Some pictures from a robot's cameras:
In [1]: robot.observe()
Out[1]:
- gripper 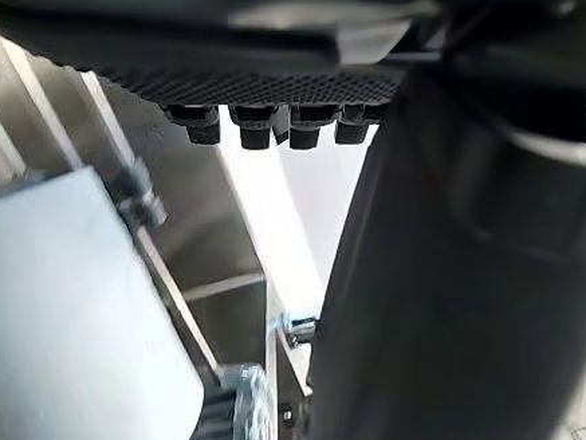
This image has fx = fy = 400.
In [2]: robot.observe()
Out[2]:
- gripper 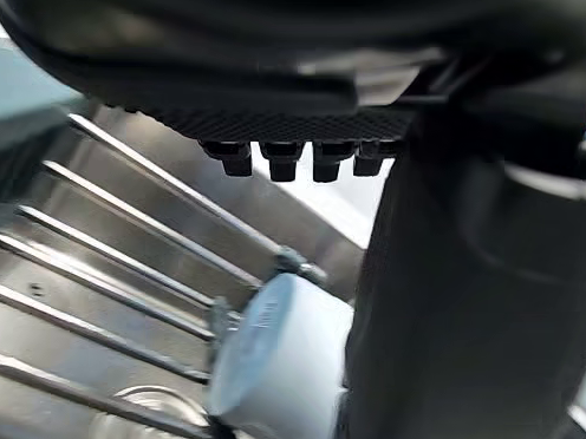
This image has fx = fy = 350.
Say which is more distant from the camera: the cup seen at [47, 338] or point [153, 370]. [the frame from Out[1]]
Point [153, 370]
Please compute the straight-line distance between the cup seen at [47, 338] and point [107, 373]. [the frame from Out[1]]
2.5 cm
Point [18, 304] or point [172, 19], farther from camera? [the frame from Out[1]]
Point [18, 304]
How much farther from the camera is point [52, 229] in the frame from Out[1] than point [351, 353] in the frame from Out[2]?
5.6 cm
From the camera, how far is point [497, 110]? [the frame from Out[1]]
4.8 cm
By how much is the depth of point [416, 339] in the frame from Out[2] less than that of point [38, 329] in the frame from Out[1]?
6.7 cm
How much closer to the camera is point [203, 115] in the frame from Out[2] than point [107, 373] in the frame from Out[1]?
6.8 cm
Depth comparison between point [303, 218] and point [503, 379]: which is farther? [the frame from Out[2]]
Point [303, 218]
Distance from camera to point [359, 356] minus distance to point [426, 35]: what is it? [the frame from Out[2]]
2.6 cm
